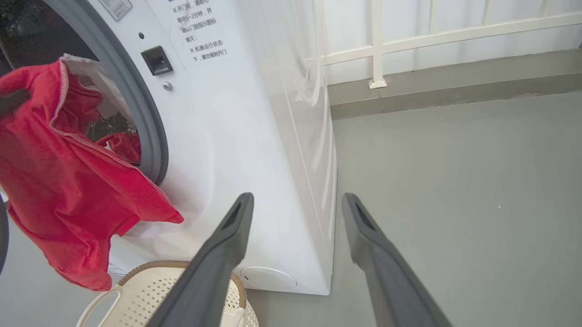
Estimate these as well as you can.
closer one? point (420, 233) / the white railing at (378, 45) It looks like point (420, 233) is nearer.
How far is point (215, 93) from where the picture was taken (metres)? 0.190 metres, roughly.
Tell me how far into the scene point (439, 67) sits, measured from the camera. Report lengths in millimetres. 1030 millimetres.
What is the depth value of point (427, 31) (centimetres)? That's 91.2 centimetres.
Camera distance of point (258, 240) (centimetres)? It's 33.6 centimetres away.
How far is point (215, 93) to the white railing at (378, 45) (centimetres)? Around 98.3 centimetres.
